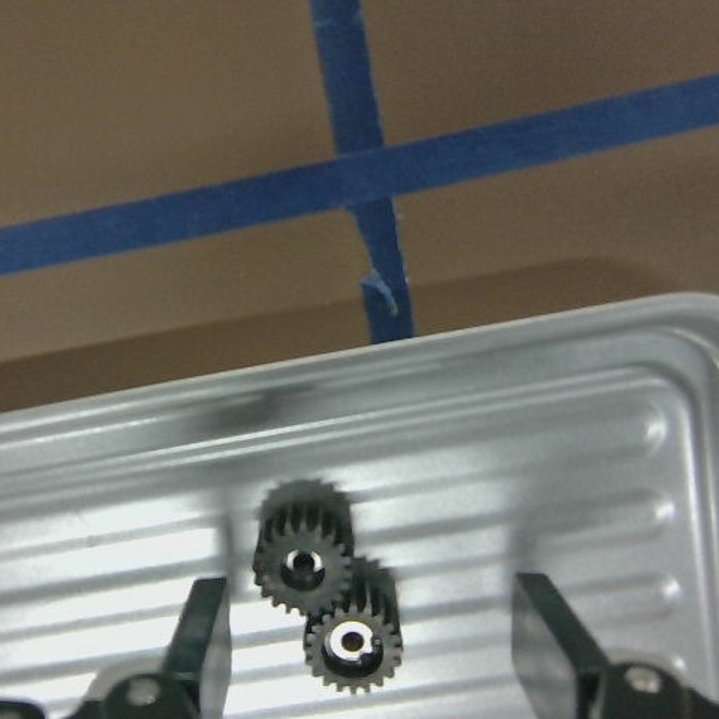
Give me the range from the camera to the small black toothed bearing gear at [352, 643]. Give it in cm. 15.2 cm.
Say the move that gets the fingers lined up with the ribbed metal tray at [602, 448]. Give it in cm. 5.0 cm right; 3.9 cm up.
I'm the arm. In my wrist camera, how far is the small black toothed bearing gear at [352, 643] above or below where I'm pointing? Give it in cm. 0.3 cm down.
left/right distance from the fingertips to the small black toothed bearing gear at [352, 643]
Give it in cm. 0.4 cm left.
